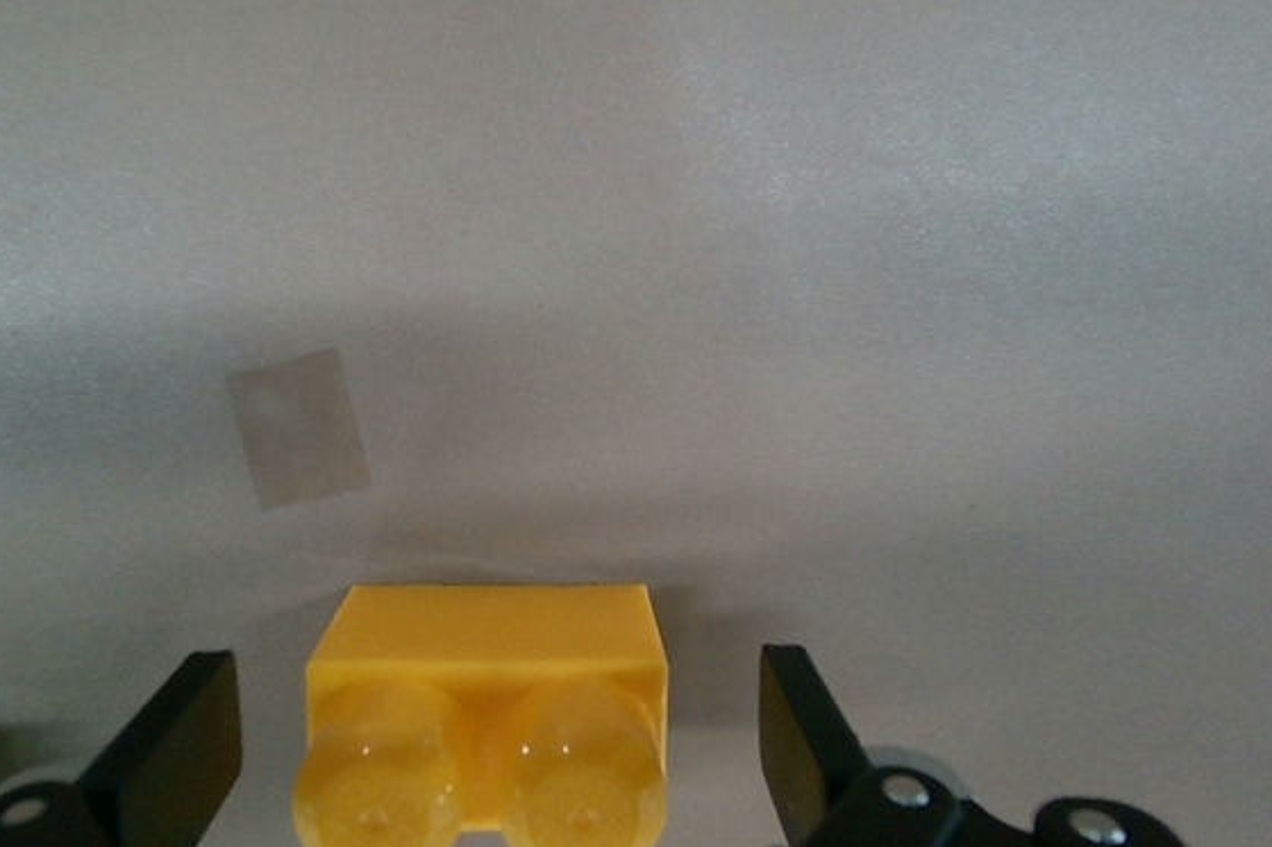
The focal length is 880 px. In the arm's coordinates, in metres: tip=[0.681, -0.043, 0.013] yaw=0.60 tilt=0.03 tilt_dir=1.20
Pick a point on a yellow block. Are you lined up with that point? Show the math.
Yellow block: at (487, 718)
Where the gripper would land: (503, 665)
Error right in the picture ~ -0.003 m
Error up in the picture ~ -0.004 m
Picture right, in the arm's axes = (cos(yaw), sin(yaw)) = (cos(0.60), sin(0.60)) = (0.825, 0.565)
Picture up, in the arm's axes = (-sin(yaw), cos(yaw)) = (-0.565, 0.825)
Move = error right * picture right + error up * picture up = -0.003 * (0.825, 0.565) + (-0.004) * (-0.565, 0.825) = (0.000, -0.005) m
New position = tip + move = (0.681, -0.043) + (0.000, -0.005) = (0.681, -0.048) m
Distance to move = sqrt(0.000**2 + (-0.005)**2) = 0.005 m
Lined up (within 0.02 m)? 0.005 < 0.02, so yes
